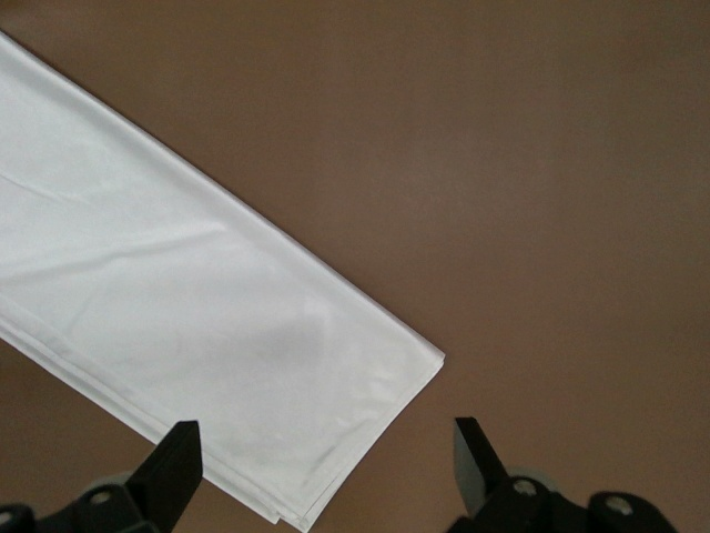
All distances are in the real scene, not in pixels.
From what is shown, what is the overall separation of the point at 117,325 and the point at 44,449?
0.186 m

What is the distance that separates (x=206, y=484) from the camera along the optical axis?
1.758 ft

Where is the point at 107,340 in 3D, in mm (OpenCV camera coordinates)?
(-298, 86, 506)

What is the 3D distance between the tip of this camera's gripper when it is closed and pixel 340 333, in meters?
0.329

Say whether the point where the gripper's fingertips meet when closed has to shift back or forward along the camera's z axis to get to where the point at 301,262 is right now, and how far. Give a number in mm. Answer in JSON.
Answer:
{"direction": "forward", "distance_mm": 322}

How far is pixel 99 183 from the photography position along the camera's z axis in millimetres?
480

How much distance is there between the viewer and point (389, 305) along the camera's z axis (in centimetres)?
49.0

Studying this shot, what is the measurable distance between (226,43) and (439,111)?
24.1cm

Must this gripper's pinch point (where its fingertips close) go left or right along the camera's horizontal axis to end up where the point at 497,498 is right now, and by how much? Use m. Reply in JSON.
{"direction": "right", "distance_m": 0.045}

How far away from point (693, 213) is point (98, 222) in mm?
662

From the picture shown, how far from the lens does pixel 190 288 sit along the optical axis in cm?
50.3

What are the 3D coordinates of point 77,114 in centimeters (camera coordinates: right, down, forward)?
(-30.6, -16.7, 46.3)

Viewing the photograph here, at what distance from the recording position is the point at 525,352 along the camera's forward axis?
48.1 centimetres

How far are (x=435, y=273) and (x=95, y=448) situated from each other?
0.469 metres

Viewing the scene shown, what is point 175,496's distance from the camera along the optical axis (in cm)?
13.0

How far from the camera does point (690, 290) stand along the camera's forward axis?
1.530 feet

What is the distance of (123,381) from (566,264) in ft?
1.726

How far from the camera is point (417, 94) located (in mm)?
456

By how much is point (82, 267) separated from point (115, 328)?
0.266 ft

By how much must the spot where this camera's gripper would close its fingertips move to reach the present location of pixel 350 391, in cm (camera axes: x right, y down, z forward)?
(0.2, 8.5, 34.1)

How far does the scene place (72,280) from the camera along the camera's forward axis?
502mm

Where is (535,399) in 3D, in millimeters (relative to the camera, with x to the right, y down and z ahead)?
(203, 149, 487)
